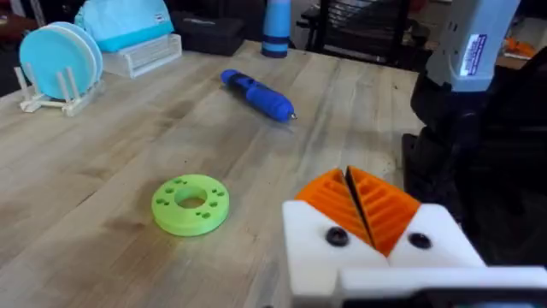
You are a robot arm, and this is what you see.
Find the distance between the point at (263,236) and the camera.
Approx. 354 millimetres
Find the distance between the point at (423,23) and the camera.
Approx. 1877 millimetres
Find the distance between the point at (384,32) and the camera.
Approx. 1813 millimetres
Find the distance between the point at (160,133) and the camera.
Approx. 504 millimetres
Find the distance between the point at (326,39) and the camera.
Approx. 1927 millimetres
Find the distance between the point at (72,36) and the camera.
Approx. 511 millimetres
